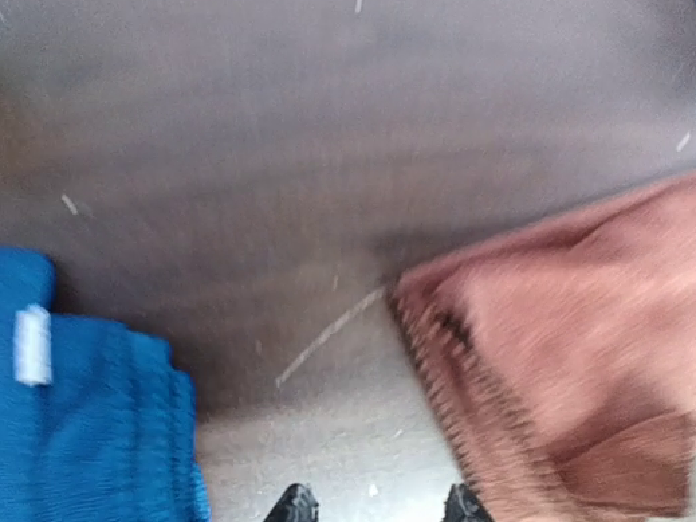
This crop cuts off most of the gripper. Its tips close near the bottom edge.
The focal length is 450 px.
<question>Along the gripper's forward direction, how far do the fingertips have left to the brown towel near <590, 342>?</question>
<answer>0.095 meters.</answer>
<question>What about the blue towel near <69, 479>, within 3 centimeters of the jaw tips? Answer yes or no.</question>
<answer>No.</answer>
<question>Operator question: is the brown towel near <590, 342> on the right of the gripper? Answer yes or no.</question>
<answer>Yes.</answer>
